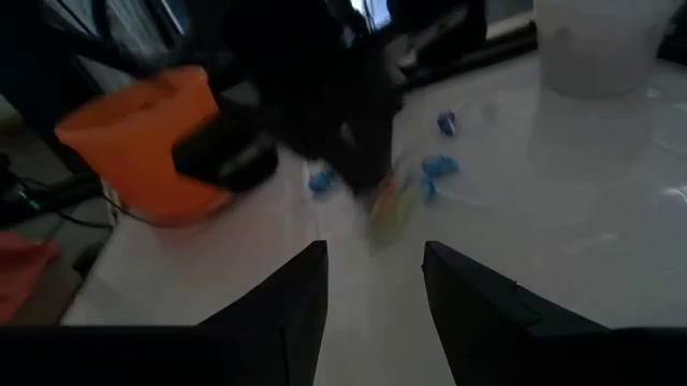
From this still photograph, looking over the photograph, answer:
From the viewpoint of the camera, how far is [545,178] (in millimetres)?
317

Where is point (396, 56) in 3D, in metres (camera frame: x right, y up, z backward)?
(0.028, 0.076, -0.192)

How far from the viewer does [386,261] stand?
0.295 metres

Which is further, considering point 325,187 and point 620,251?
point 325,187

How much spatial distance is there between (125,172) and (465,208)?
1.144 feet

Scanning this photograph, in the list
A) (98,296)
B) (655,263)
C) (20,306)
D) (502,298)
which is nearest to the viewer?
(502,298)

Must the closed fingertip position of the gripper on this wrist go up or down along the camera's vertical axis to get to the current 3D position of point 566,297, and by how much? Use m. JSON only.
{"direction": "down", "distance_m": 0.049}

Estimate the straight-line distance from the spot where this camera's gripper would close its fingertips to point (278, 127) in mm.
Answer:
101

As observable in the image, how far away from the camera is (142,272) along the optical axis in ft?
1.223

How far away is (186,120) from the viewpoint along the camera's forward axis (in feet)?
1.236

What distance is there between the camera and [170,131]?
365 mm

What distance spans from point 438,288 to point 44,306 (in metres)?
2.299

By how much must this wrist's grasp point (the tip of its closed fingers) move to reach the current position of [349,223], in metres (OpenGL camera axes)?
(-0.007, -0.010, -0.236)

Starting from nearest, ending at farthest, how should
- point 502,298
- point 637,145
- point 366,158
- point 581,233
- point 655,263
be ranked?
point 502,298 → point 366,158 → point 655,263 → point 581,233 → point 637,145

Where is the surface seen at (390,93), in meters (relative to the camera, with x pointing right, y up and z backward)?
(0.025, 0.057, -0.197)

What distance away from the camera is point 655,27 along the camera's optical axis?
0.353m

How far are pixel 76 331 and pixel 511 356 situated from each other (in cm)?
6.3

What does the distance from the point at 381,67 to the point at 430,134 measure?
261 mm

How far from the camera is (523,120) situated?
398mm

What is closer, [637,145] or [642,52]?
[637,145]

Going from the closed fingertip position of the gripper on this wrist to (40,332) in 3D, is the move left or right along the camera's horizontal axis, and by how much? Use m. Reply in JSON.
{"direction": "left", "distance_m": 0.041}

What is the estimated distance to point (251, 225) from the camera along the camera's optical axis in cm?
38.5

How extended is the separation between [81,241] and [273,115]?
2530 millimetres

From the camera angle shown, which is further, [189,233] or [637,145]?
[189,233]

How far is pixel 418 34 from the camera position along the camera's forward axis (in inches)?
7.51

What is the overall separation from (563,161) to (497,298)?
31.8 cm

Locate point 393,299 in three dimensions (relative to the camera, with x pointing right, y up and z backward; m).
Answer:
(0.036, -0.079, -0.264)
